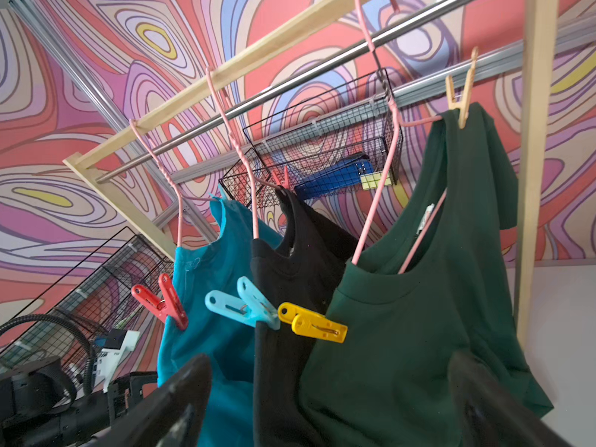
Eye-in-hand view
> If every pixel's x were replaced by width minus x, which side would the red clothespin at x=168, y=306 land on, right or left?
right
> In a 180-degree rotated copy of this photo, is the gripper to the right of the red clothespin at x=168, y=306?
no
